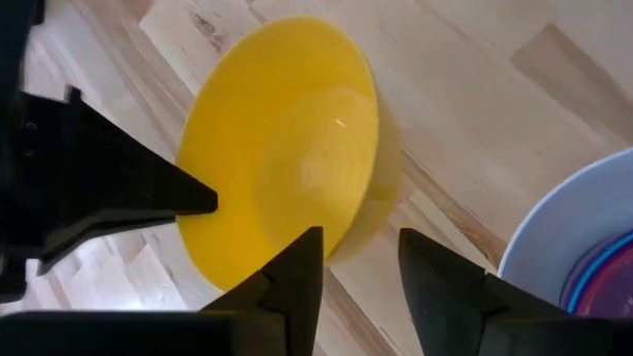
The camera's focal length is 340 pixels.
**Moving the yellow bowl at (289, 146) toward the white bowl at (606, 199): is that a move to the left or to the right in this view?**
Right.

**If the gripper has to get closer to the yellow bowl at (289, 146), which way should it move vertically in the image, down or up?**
Up.

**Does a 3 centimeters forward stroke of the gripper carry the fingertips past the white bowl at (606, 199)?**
No.

